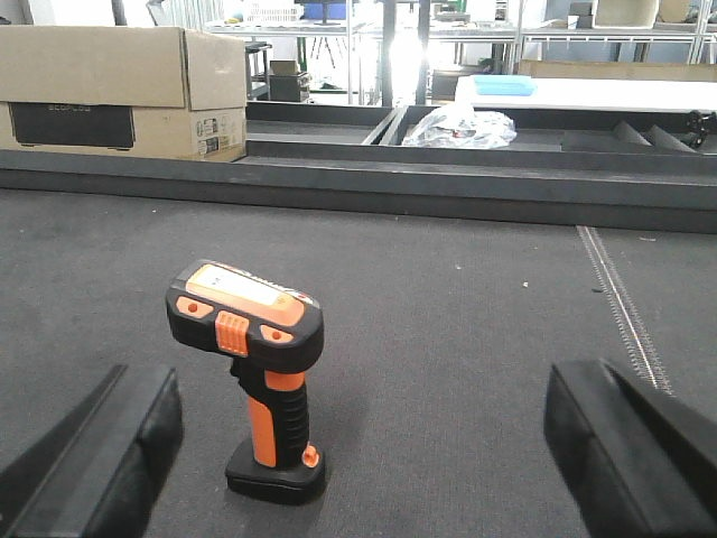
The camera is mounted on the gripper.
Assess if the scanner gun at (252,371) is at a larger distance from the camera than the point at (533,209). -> No.
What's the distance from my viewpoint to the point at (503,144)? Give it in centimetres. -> 158.8 cm.
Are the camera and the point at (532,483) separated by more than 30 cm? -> Yes.
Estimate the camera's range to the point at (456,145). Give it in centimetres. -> 156.7 cm.
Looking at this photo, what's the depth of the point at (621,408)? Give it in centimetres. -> 9.2 cm.
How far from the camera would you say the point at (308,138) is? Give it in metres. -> 1.709 m.
